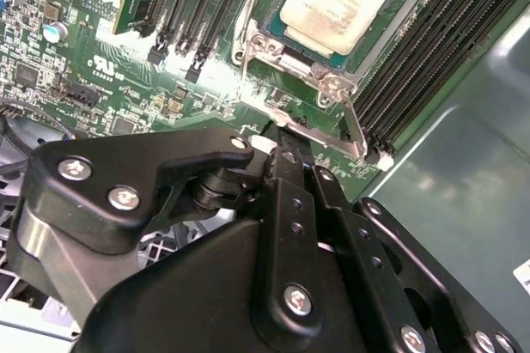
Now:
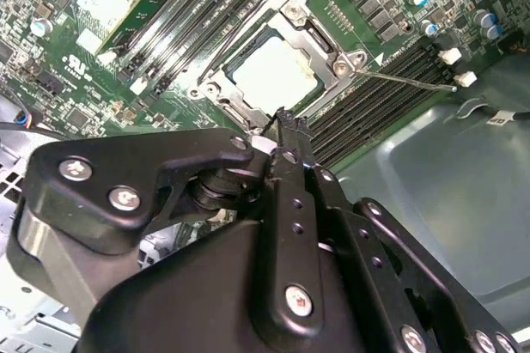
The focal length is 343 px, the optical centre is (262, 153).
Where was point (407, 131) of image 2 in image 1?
[527, 20]
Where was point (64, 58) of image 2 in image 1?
[90, 62]
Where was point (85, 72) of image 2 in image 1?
[115, 71]
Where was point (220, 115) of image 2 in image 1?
[276, 75]
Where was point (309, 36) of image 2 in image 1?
out of view
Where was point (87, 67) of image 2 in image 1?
[115, 64]
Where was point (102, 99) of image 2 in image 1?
[142, 97]
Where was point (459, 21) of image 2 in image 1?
out of view
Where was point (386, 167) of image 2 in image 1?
[510, 75]
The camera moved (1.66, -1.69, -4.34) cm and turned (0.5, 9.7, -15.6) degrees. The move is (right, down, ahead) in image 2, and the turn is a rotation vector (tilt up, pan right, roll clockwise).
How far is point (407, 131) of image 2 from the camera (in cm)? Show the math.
Same point in image 1: (527, 20)
Lens distortion: small
With the camera's turn undone = (527, 20) rotated by (-0.5, -9.7, 15.6) degrees = (466, 98)
Disparity in x = 466 - 407 = 59 px
Pixels from centre = 466 - 262 = 204 px
Depth = (focal length * move right - pixels from centre * move ahead) / disparity = (343 * 1.66 - 204 * (-4.34)) / 59 = (569.38 - (-885.36)) / 59 = 1454.74 / 59 = 24.7 cm
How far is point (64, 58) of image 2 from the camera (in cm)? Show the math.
Same point in image 1: (90, 62)
Lens distortion: small
With the camera's turn undone = (90, 62) rotated by (-0.5, -9.7, 15.6) degrees = (46, 1)
Disparity in y = 1 - 58 = -57 px
Pixels from centre = 1 - 153 = -152 px
Depth = (focal length * move down - pixels from centre * move ahead) / disparity = (343 * (-1.69) - (-152) * (-4.34)) / (-57) = (-579.67 - 659.68) / (-57) = -1239.35 / (-57) = 21.7 cm
